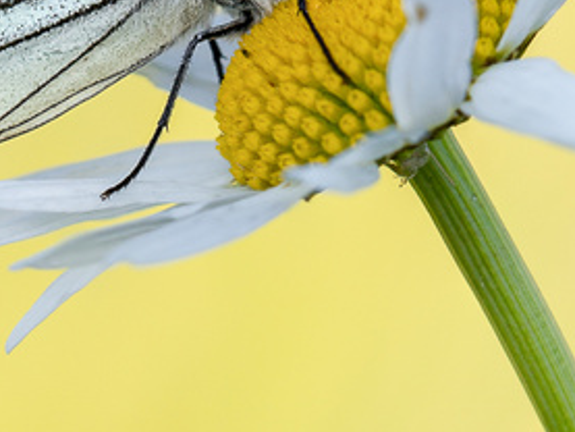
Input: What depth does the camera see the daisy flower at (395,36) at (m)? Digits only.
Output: 0.087
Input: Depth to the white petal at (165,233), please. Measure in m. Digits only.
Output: 0.085
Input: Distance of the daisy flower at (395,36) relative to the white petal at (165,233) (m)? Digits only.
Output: 0.012
